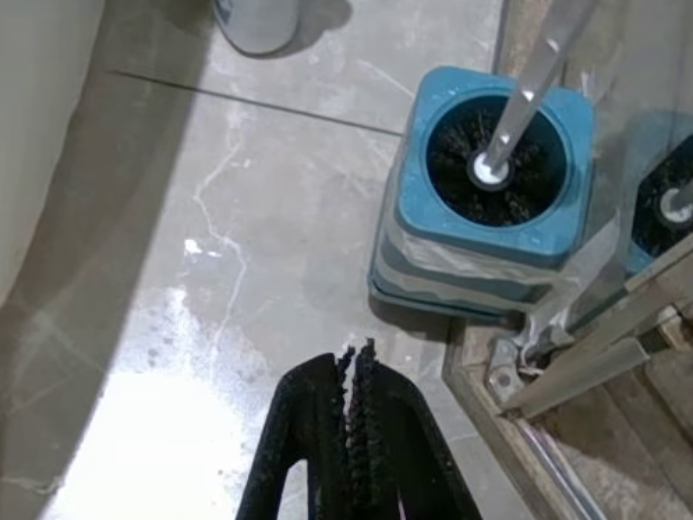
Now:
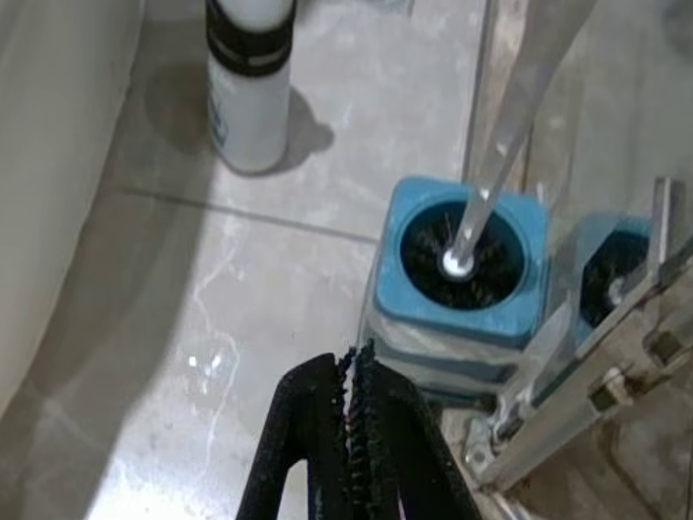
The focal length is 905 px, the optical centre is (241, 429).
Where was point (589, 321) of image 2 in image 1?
[642, 246]
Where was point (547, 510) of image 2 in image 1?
[574, 438]
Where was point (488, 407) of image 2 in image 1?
[516, 326]
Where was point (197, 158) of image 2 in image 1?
[198, 36]
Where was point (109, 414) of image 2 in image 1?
[104, 328]
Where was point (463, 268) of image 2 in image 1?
[497, 176]
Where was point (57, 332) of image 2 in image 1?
[46, 237]
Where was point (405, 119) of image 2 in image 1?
out of view
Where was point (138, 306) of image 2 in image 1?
[134, 207]
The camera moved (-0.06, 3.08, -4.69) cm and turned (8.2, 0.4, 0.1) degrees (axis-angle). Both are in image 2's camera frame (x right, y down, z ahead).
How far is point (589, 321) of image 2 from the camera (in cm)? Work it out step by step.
Match in image 1: (642, 246)
Lens distortion: small
With the camera's turn undone = (642, 246) rotated by (-8.2, -0.4, -0.1) degrees = (627, 378)
Shift in y = 378 - 321 = 57 px
Pixels from centre = 378 - 429 = -51 px
Depth = (focal length * move down - pixels from centre * move ahead) / shift = (905 * 3.08 - (-51) * (-4.69)) / 57 = (2787.4 - 239.19) / 57 = 2548.21 / 57 = 44.7 cm
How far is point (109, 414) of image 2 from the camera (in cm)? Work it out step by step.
Match in image 1: (104, 328)
Lens distortion: small
With the camera's turn undone = (104, 328) rotated by (-8.2, -0.4, -0.1) degrees = (98, 458)
Shift in y = 458 - 414 = 44 px
Pixels from centre = 458 - 429 = 29 px
Depth = (focal length * move down - pixels from centre * move ahead) / shift = (905 * 3.08 - 29 * (-4.69)) / 44 = (2787.4 - (-136.01)) / 44 = 2923.41 / 44 = 66.4 cm
